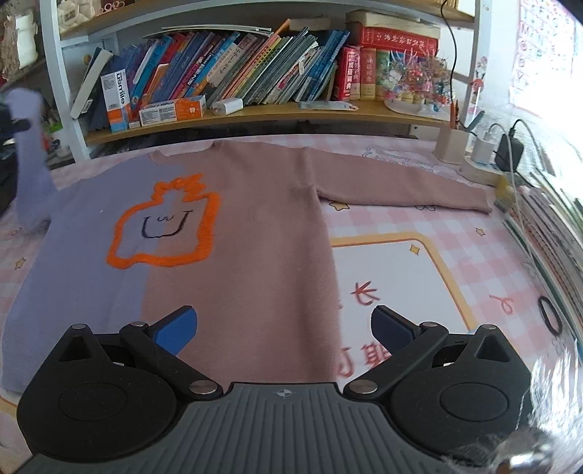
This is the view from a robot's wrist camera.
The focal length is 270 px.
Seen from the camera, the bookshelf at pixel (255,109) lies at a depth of 20.8 inches.
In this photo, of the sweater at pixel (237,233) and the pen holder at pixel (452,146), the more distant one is the pen holder.
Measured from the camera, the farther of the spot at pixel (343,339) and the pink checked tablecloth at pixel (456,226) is the pink checked tablecloth at pixel (456,226).
